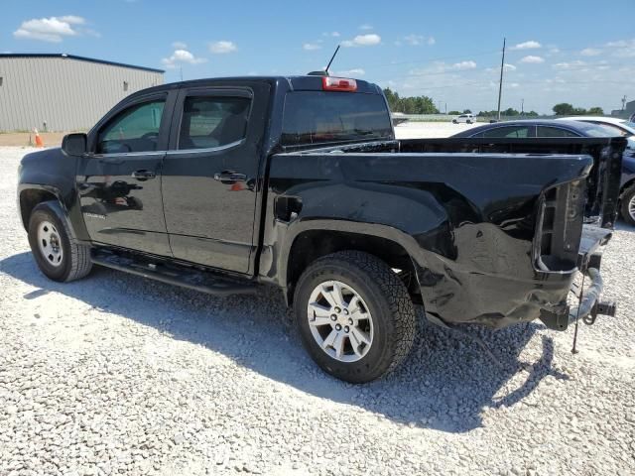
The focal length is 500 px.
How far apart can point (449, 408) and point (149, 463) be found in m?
1.70

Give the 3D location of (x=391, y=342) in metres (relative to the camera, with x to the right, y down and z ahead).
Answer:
(0.44, 0.62, 2.97)

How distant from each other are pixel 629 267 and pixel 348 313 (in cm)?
399

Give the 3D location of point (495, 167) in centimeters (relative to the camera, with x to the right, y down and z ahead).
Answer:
(89, -36, 252)

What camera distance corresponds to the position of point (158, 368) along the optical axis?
135 inches

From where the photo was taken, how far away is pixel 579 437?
8.73ft

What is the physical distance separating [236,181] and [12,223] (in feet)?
19.8

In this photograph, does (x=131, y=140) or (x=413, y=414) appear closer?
(x=413, y=414)

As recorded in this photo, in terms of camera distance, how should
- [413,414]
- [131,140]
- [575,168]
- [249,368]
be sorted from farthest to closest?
1. [131,140]
2. [249,368]
3. [413,414]
4. [575,168]

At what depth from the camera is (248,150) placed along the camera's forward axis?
346cm

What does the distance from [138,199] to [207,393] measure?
1.85 meters

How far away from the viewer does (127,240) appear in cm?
445

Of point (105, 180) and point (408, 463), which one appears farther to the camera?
point (105, 180)

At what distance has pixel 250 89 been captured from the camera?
3576 mm

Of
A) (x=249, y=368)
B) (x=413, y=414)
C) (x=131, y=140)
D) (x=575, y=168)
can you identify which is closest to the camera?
(x=575, y=168)

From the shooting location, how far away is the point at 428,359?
352 cm

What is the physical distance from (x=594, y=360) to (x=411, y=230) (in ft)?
5.91

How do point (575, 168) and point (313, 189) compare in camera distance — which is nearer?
point (575, 168)

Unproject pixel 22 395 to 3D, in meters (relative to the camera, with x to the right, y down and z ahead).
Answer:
(-1.84, 0.98, 3.13)

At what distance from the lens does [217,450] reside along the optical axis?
8.59 ft

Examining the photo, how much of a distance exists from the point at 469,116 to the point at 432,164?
64.5 m

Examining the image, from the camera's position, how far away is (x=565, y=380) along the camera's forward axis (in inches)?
127

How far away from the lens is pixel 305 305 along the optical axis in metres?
3.32
